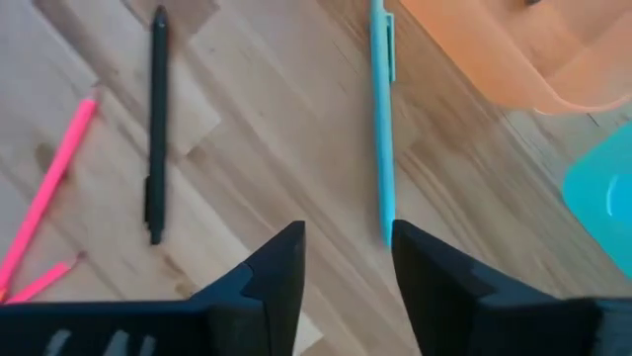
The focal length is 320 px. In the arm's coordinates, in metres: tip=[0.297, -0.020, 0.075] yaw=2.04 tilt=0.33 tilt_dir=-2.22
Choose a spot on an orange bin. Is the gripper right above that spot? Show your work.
Orange bin: at (540, 53)
Going straight down, the gripper lands at: (361, 200)
Gap right in the image ~ 0.098 m
Gap up in the image ~ 0.084 m
Image right, in the arm's axes = (cos(yaw), sin(yaw)) = (cos(2.04), sin(2.04)) = (-0.452, 0.892)
Image up, in the arm's axes = (-sin(yaw), cos(yaw)) = (-0.892, -0.452)
Move = gap right * image right + gap up * image up = 0.098 * (-0.452, 0.892) + 0.084 * (-0.892, -0.452) = (-0.119, 0.049) m
New position = tip + move = (0.297, -0.020) + (-0.119, 0.049) = (0.178, 0.029) m
Distance to move = sqrt((-0.119)**2 + 0.049**2) = 0.129 m
Lined up (within 0.02 m)? 0.129 >= 0.02, so no
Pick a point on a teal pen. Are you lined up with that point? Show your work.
Teal pen: at (382, 29)
Going straight down, the gripper lands at: (361, 200)
Gap right in the image ~ 0.011 m
Gap up in the image ~ 0.100 m
Image right, in the arm's axes = (cos(yaw), sin(yaw)) = (cos(2.04), sin(2.04)) = (-0.452, 0.892)
Image up, in the arm's axes = (-sin(yaw), cos(yaw)) = (-0.892, -0.452)
Move = gap right * image right + gap up * image up = 0.011 * (-0.452, 0.892) + 0.100 * (-0.892, -0.452) = (-0.094, -0.035) m
New position = tip + move = (0.297, -0.020) + (-0.094, -0.035) = (0.203, -0.055) m
Distance to move = sqrt((-0.094)**2 + (-0.035)**2) = 0.100 m
Lined up (within 0.02 m)? 0.100 >= 0.02, so no
